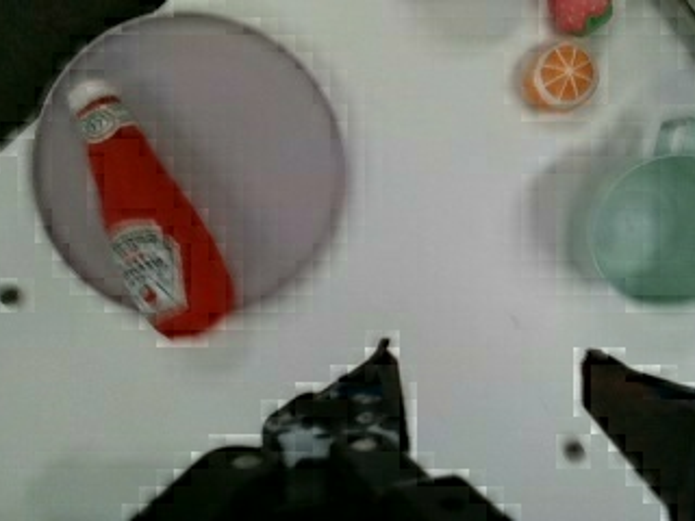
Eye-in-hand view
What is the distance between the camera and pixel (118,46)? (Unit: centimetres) 56 centimetres
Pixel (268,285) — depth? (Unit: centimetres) 57 centimetres
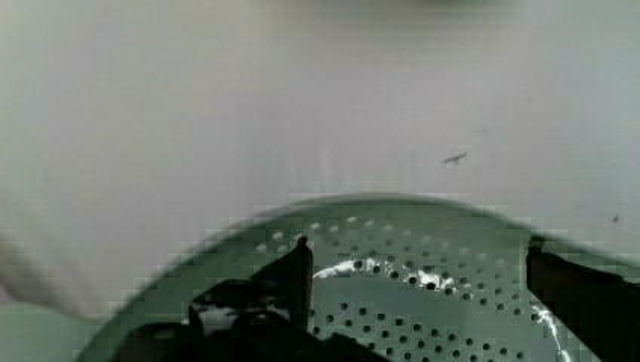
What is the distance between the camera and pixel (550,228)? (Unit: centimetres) 20 centimetres
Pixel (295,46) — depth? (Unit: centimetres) 21 centimetres
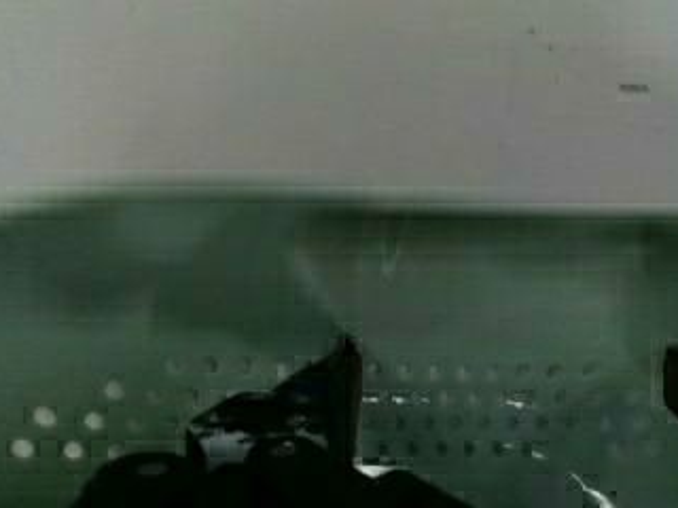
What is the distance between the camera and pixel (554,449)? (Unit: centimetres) 18 centimetres
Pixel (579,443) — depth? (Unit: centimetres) 18 centimetres
